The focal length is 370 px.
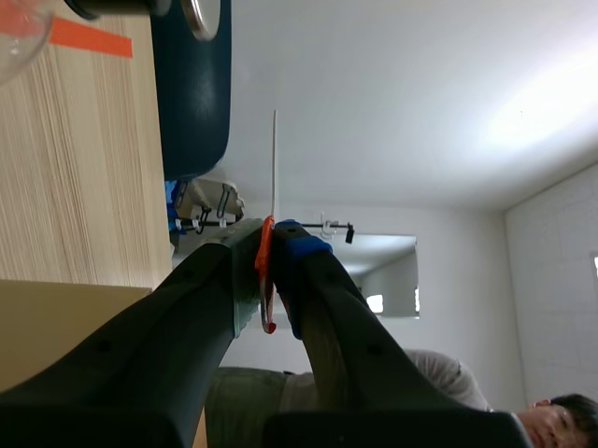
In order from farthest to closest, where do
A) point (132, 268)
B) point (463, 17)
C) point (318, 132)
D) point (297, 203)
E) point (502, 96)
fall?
point (297, 203) > point (318, 132) > point (502, 96) > point (463, 17) > point (132, 268)

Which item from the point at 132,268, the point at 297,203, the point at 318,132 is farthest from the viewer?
the point at 297,203

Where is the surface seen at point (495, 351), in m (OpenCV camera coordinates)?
(1.212, 0.824, 2.297)

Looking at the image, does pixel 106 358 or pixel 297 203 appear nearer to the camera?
pixel 106 358

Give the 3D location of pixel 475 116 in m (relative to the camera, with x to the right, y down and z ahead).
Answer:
(0.697, -0.432, 1.484)

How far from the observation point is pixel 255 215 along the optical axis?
8.168 ft

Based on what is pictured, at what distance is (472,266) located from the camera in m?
2.43

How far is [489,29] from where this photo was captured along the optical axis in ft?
3.54

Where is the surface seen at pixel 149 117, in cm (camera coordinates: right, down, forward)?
(-19.0, -12.9, 44.7)

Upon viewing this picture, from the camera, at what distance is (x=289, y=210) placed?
2538 mm

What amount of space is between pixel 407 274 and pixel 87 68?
2.44 meters

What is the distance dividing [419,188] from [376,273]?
2.506ft

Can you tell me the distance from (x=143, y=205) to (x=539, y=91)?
145.1cm

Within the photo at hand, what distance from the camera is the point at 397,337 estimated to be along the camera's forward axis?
92.37 inches

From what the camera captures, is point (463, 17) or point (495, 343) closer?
point (463, 17)

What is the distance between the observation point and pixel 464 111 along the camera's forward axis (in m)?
1.46

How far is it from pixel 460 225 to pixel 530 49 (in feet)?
4.98

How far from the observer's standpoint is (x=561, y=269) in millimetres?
1981

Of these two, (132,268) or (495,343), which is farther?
(495,343)

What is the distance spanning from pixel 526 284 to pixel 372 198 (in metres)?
1.09

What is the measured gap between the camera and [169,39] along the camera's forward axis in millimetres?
504

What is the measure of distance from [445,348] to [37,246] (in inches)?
96.74

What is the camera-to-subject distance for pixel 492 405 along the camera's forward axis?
2.22m
